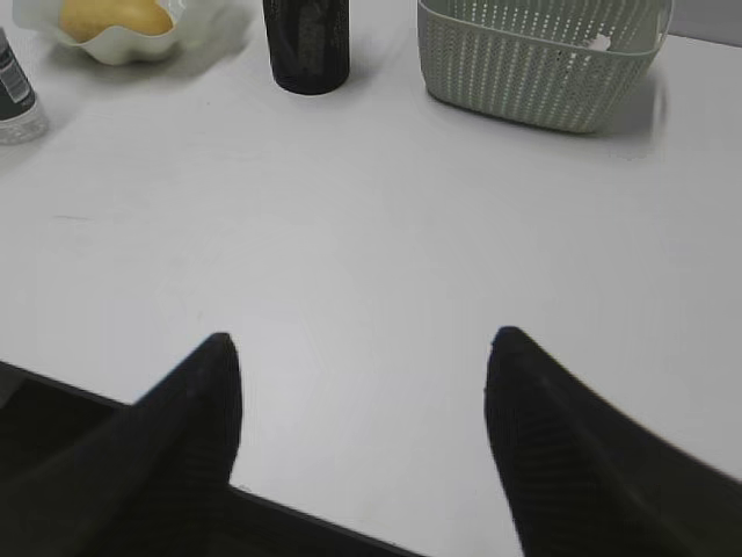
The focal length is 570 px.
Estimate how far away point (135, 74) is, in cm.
53.3
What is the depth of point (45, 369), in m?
0.354
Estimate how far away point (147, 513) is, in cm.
7.2
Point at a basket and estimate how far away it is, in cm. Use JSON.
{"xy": [516, 60], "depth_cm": 45.1}
